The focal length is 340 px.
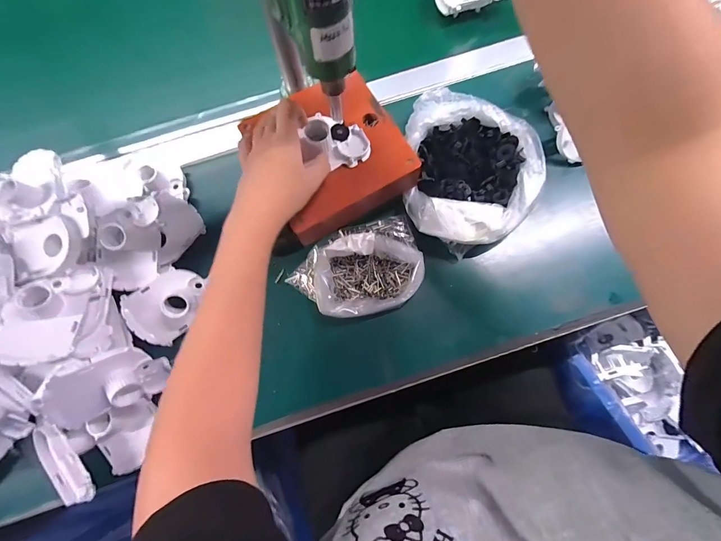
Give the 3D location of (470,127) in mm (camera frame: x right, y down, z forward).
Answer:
(136, -178, 420)

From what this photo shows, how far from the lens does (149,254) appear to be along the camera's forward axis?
1.219 ft

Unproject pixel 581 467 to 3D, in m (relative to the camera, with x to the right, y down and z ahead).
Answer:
(0.145, 0.130, 0.223)

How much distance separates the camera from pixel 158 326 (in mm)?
378

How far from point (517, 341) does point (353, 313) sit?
0.188m

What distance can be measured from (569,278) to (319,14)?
0.344 metres

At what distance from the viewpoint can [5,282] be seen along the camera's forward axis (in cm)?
32.7

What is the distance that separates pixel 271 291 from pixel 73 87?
4.341ft

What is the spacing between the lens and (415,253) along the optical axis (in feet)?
1.241

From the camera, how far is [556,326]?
36.9 centimetres

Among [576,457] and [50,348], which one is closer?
[576,457]

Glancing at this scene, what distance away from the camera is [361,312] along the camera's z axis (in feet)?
1.232

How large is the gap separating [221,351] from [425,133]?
12.80 inches

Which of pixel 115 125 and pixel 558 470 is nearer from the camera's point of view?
pixel 558 470

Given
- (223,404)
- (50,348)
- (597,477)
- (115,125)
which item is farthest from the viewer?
(115,125)

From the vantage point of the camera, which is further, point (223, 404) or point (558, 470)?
point (223, 404)

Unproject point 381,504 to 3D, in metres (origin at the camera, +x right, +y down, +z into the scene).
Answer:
(0.016, 0.177, 0.257)

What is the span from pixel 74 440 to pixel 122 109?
140.5cm

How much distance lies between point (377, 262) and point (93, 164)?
1.211 ft

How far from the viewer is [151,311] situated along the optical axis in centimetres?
37.1

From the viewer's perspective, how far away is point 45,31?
1.034 m

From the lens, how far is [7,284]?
32.7 centimetres

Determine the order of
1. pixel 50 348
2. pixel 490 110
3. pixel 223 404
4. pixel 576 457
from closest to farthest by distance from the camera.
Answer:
pixel 576 457 < pixel 223 404 < pixel 50 348 < pixel 490 110
